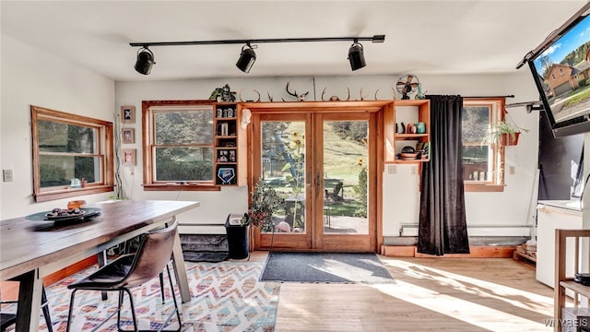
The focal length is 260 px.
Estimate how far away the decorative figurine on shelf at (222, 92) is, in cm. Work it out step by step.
Edge pixels: (208, 97), (236, 99)
Physical size ≈ 35.9 cm
Size in the image = √((236 − 208)² + (99 − 97)²) = 28 px
Distance = focal length × physical size / size in the image = 260 × 35.9 / 28 = 333.4 cm
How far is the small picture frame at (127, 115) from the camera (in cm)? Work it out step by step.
Edge pixels: (127, 105), (127, 123)
Physical size ≈ 26.3 cm
Size in the image = 123 − 105 = 18 px
Distance = focal length × physical size / size in the image = 260 × 26.3 / 18 = 379.9 cm
